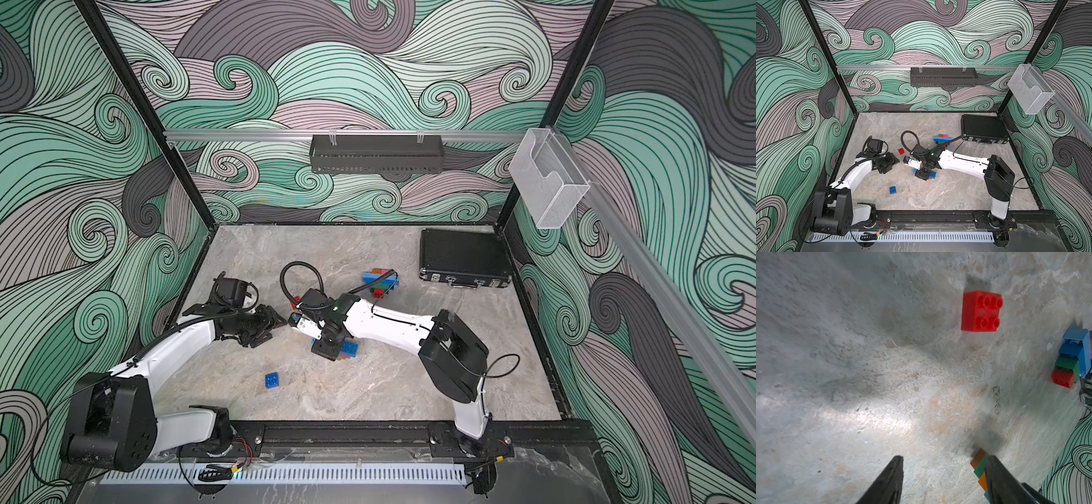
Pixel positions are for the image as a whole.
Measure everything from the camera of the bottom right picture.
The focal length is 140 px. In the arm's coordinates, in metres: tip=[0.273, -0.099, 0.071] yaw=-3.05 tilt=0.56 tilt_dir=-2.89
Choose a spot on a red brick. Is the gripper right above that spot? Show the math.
Red brick: at (981, 311)
Spot straight below the gripper: (911, 412)
Error right in the image ≈ 0.066 m
Error up in the image ≈ 0.088 m
Image right, in the arm's axes = (cos(yaw), sin(yaw)) = (cos(-3.05), sin(-3.05)) = (-0.996, -0.091)
Image up, in the arm's axes = (-sin(yaw), cos(yaw)) = (0.091, -0.996)
Move = error right · image right + error up · image up = 0.066 · (-0.996, -0.091) + 0.088 · (0.091, -0.996) = (-0.058, -0.094) m
Goal = tip + move = (0.273, -0.099) + (-0.058, -0.094) = (0.215, -0.193) m
Length of the move = √((-0.058)² + (-0.094)²) = 0.110 m
Lined up (within 0.02 m)? 0.110 ≥ 0.02, so no
